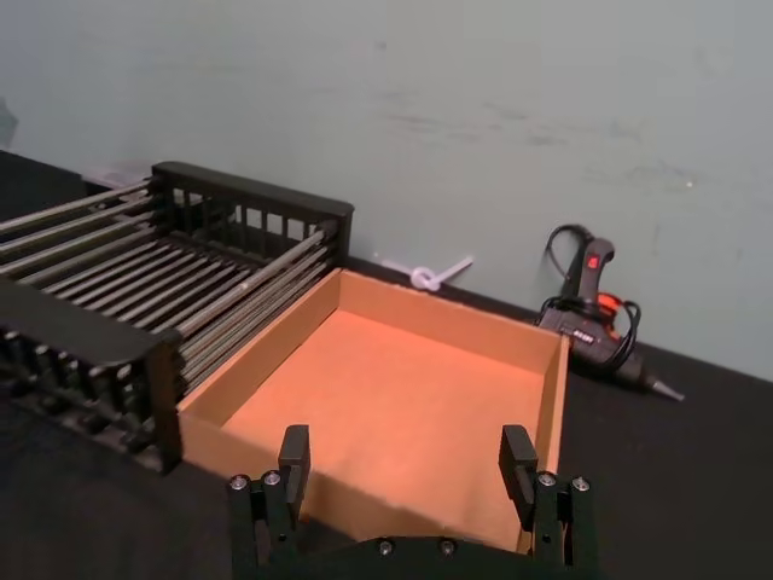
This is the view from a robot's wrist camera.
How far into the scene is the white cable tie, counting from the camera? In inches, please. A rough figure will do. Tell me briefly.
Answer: Approximately 19 inches.
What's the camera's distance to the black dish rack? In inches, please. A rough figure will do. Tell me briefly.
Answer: Depth: 15 inches.
